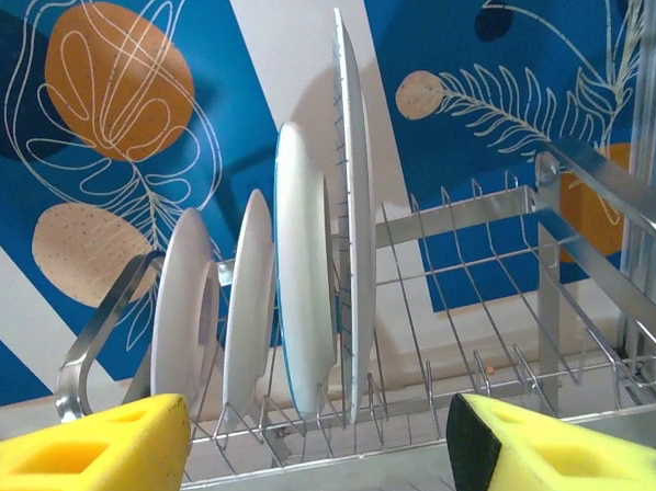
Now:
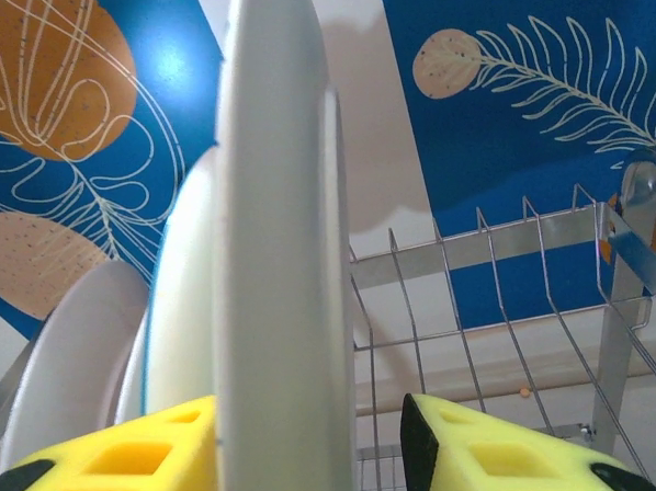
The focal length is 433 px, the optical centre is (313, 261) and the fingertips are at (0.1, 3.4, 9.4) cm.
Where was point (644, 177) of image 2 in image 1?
[548, 164]
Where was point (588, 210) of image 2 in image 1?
[516, 191]
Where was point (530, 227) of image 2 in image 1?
[478, 203]
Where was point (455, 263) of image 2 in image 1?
[429, 231]
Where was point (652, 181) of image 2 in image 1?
[554, 167]
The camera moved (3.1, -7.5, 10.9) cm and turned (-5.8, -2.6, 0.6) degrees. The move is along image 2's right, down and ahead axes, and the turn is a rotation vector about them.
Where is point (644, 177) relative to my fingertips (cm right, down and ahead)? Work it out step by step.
Same point in image 1: (548, 164)
Lens distortion: small
With the camera's turn undone = (548, 164) rotated by (5.8, 2.6, -0.6) degrees = (580, 111)
Parallax in y = 111 - 177 = -66 px
Pixels from centre = 111 - 261 = -150 px
Depth = (focal length * move down - pixels from centre * move ahead) / parallax = (433 * (-7.5) - (-150) * 10.9) / (-66) = (-3247.5 - (-1635)) / (-66) = -1612.5 / (-66) = 24.4 cm
Right of the camera: about 18.9 cm
Down from the camera: about -4.9 cm
From the fingertips = (right, down, depth) - fingertips = (18.9, -4.9, 24.4) - (0.1, 3.4, 9.4) = (18.8, -8.3, 15.0) cm
Would the fingertips close on that exact spot? no
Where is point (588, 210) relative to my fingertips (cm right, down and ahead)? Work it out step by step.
Same point in image 1: (516, 191)
Lens distortion: small
With the camera's turn undone = (516, 191) rotated by (5.8, 2.6, -0.6) degrees = (544, 141)
Parallax in y = 141 - 210 = -69 px
Pixels from centre = 141 - 261 = -120 px
Depth = (focal length * move down - pixels from centre * move ahead) / parallax = (433 * (-7.5) - (-120) * 10.9) / (-69) = (-3247.5 - (-1308)) / (-69) = -1939.5 / (-69) = 28.1 cm
Right of the camera: about 18.1 cm
Down from the camera: about -3.3 cm
From the fingertips = (right, down, depth) - fingertips = (18.1, -3.3, 28.1) - (0.1, 3.4, 9.4) = (18.0, -6.7, 18.7) cm
Would the fingertips close on that exact spot? no
